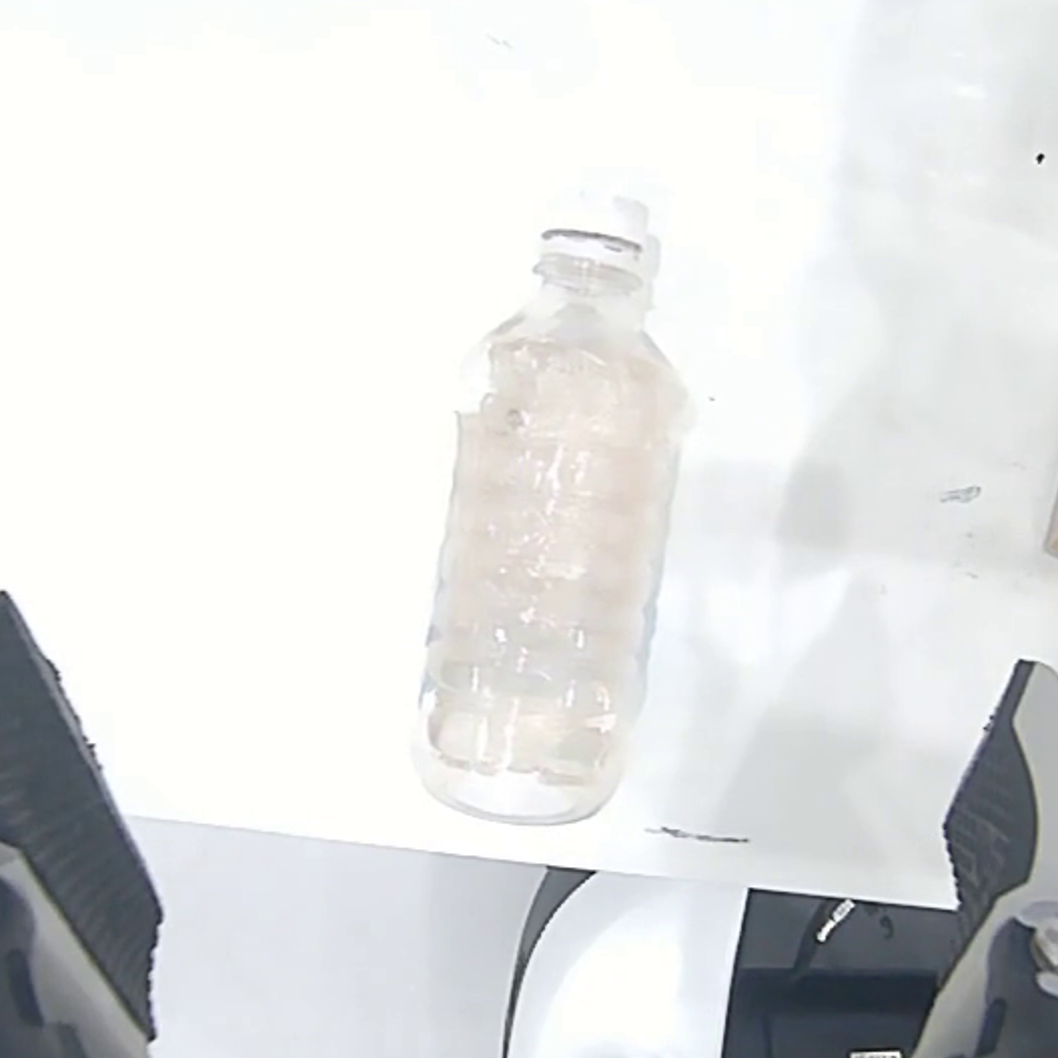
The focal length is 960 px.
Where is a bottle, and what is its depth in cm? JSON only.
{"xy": [568, 413], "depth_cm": 26.3}
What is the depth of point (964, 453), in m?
0.311
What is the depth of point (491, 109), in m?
0.296
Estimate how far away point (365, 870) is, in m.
1.035
